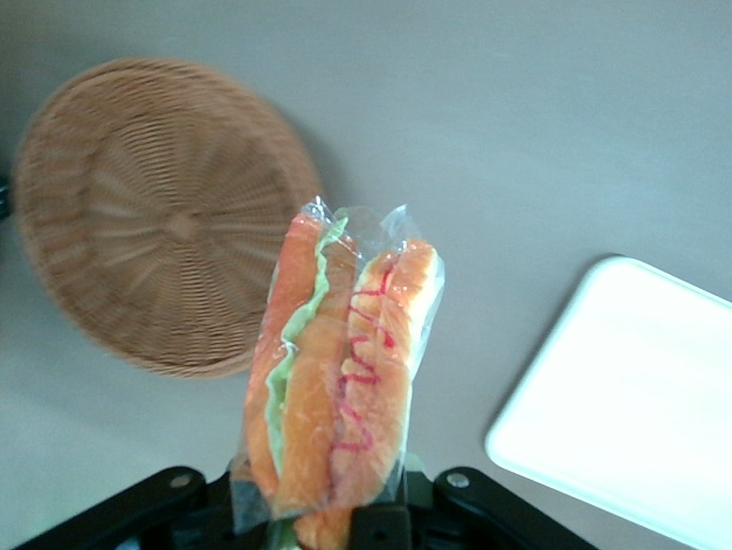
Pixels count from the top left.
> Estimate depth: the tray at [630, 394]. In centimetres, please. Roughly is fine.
Roughly 47 cm.
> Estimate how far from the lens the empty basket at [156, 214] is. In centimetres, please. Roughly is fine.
46 cm, roughly.
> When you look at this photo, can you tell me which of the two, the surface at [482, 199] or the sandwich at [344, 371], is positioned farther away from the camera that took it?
The surface at [482, 199] is further away.
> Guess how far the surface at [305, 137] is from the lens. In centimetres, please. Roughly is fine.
About 43 cm from the camera.
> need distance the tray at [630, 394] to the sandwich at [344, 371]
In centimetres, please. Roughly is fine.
Roughly 47 cm.
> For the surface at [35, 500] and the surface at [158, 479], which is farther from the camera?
I think the surface at [35, 500].
